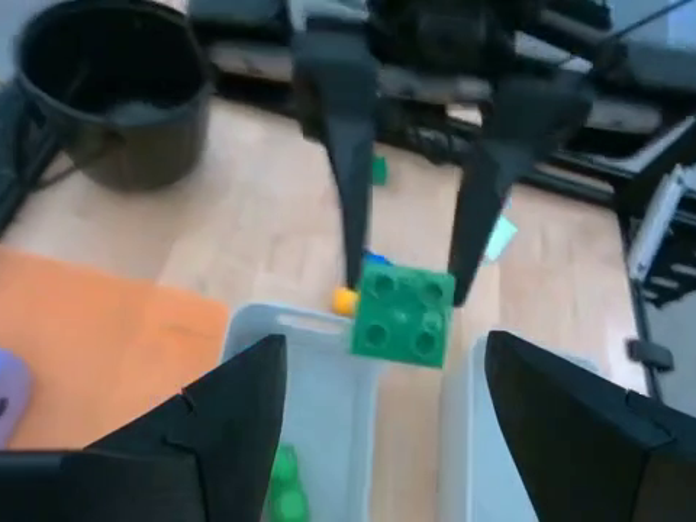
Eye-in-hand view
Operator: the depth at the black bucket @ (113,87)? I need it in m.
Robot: The depth is 0.538 metres.
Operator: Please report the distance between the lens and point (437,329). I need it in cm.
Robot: I'd estimate 15.4 centimetres.
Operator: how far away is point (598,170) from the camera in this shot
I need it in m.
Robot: 0.682 metres or so.
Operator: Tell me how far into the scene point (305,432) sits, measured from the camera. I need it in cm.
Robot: The camera is 43.1 centimetres from point (305,432).
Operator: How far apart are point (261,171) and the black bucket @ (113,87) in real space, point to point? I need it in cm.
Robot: Approximately 19.3 centimetres.
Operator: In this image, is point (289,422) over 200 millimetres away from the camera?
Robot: yes
